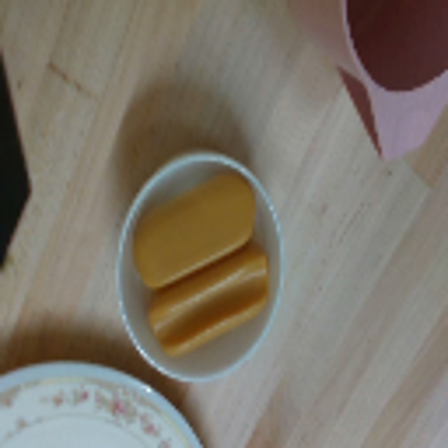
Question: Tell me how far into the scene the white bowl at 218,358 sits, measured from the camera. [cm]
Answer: Close to 29.3 cm.

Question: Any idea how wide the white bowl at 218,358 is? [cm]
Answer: About 10.7 cm, judging by the image.

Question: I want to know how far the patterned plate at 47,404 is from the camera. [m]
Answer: The patterned plate at 47,404 sits about 0.326 m away.

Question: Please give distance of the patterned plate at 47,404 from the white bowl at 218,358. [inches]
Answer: Around 5.4 in, point to point.

